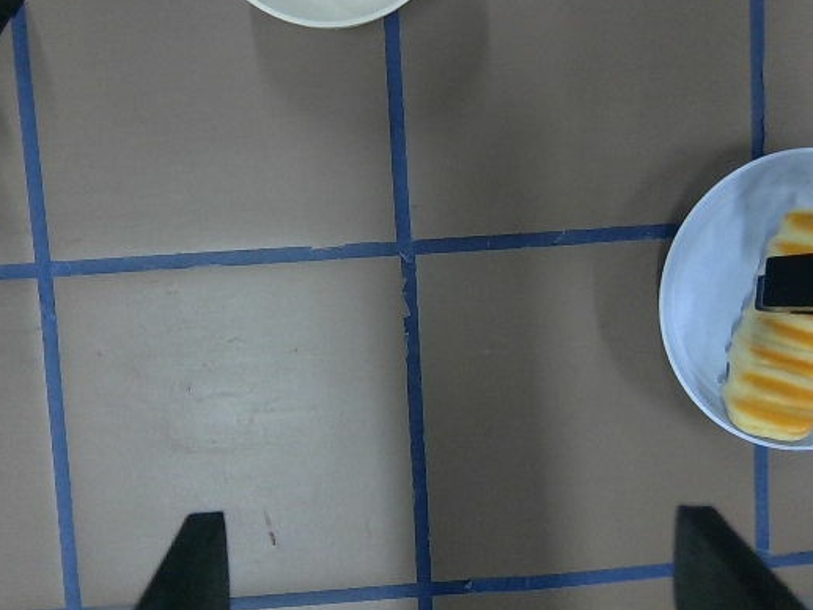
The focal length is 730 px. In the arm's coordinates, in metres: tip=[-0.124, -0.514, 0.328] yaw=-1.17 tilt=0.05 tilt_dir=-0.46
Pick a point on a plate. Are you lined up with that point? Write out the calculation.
Plate: at (698, 283)
Spot straight below the gripper: (389, 312)
Error right in the image ≈ 0.210 m
Error up in the image ≈ 0.016 m
Image right, in the arm's axes = (cos(yaw), sin(yaw)) = (cos(-1.17), sin(-1.17)) = (0.390, -0.921)
Image up, in the arm's axes = (-sin(yaw), cos(yaw)) = (0.921, 0.390)
Move = error right × image right + error up × image up = 0.210 × (0.390, -0.921) + 0.016 × (0.921, 0.390) = (0.097, -0.187) m
Goal = tip + move = (-0.124, -0.514) + (0.097, -0.187) = (-0.027, -0.701) m
Distance to move = √(0.097² + (-0.187)²) = 0.211 m
Lined up (within 0.02 m)? 0.211 ≥ 0.02, so no
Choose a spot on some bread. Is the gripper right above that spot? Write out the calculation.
Bread: at (794, 362)
Spot straight below the gripper: (389, 312)
Error right in the image ≈ 0.253 m
Error up in the image ≈ -0.030 m
Image right, in the arm's axes = (cos(yaw), sin(yaw)) = (cos(-1.17), sin(-1.17)) = (0.390, -0.921)
Image up, in the arm's axes = (-sin(yaw), cos(yaw)) = (0.921, 0.390)
Move = error right × image right + error up × image up = 0.253 × (0.390, -0.921) + (-0.030) × (0.921, 0.390) = (0.071, -0.245) m
Goal = tip + move = (-0.124, -0.514) + (0.071, -0.245) = (-0.053, -0.759) m
Distance to move = √(0.071² + (-0.245)²) = 0.255 m
Lined up (within 0.02 m)? 0.255 ≥ 0.02, so no
